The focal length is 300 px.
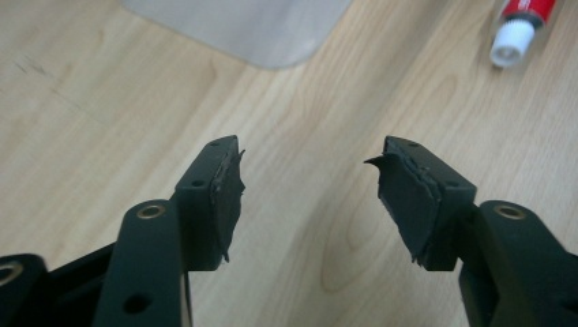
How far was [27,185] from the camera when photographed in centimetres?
17.5

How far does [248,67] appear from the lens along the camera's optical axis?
0.590 feet

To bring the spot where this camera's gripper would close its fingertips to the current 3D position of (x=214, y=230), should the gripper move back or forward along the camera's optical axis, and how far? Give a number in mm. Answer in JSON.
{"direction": "back", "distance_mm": 34}

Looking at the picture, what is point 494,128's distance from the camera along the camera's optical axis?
143mm

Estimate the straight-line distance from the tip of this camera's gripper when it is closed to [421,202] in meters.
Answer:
0.041

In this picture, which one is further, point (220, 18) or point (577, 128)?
point (220, 18)

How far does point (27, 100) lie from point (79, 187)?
0.289 ft

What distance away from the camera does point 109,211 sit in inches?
6.29

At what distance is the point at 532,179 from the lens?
132mm

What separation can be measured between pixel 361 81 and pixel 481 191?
8.1 centimetres

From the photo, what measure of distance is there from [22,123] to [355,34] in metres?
0.222

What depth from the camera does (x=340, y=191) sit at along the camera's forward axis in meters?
0.144

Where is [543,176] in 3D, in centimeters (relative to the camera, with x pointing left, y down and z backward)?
(-11.4, 0.6, -13.2)

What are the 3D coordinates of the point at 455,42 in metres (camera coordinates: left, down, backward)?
(-0.093, -0.067, -0.163)

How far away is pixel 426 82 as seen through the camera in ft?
0.518

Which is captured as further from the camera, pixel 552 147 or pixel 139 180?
pixel 139 180

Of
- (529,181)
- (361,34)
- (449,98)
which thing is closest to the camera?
(529,181)

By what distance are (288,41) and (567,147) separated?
0.153 meters

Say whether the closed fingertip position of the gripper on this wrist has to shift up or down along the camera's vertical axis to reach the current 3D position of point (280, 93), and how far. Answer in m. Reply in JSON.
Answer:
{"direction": "up", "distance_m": 0.042}

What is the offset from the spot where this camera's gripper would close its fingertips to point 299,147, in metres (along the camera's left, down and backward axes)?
(0.005, -0.010, -0.044)

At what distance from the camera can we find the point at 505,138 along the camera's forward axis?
0.462ft

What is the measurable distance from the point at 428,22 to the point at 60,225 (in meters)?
0.238

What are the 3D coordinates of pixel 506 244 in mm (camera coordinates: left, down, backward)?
(-45, 17, -60)

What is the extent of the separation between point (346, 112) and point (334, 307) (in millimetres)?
96

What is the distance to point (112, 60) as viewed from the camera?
0.661 feet

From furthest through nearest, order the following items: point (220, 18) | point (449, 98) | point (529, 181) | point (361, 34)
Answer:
point (220, 18)
point (361, 34)
point (449, 98)
point (529, 181)
